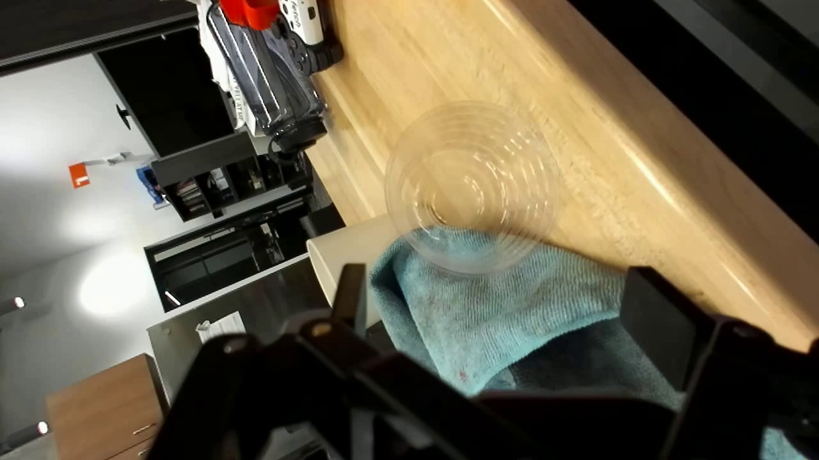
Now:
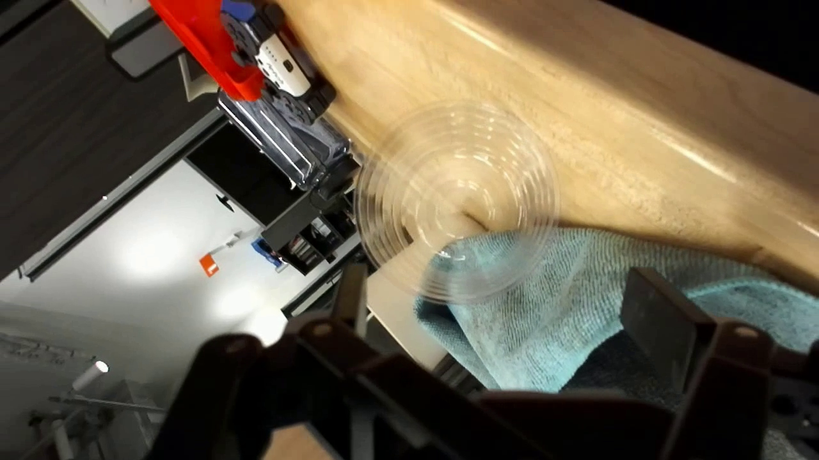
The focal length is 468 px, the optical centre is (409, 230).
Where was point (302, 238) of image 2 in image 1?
[195, 183]
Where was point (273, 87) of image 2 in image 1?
[285, 26]
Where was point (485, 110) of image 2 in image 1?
[515, 125]
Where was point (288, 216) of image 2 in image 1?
[190, 156]
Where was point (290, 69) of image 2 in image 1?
[312, 16]
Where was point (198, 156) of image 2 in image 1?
[109, 57]
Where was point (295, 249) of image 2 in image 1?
[183, 191]
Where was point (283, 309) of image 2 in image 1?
[146, 248]
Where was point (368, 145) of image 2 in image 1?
[349, 117]
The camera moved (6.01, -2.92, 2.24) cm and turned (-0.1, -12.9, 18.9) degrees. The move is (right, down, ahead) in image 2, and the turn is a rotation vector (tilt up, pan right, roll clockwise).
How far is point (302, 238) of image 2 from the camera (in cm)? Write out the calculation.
In image 1: (195, 183)
Lens distortion: small
Without the rotation = (195, 183) rotated by (0.1, 12.9, -18.9) degrees = (307, 236)
Disparity in x = 307 - 302 = 5 px, too small to triangulate
Depth ≈ 527.1 cm
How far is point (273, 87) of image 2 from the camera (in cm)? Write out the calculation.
In image 1: (285, 26)
Lens distortion: small
Without the rotation = (285, 26) rotated by (0.1, 12.9, -18.9) degrees = (335, 67)
Disparity in x = 335 - 273 = 62 px
Pixels from centre = 335 - 409 = -74 px
Depth = (focal length * move right - pixels from centre * move ahead) / disparity = (468 * 6.01 - (-74) * 2.24) / 62 = (2812.68 - (-165.76)) / 62 = 2978.44 / 62 = 48.0 cm
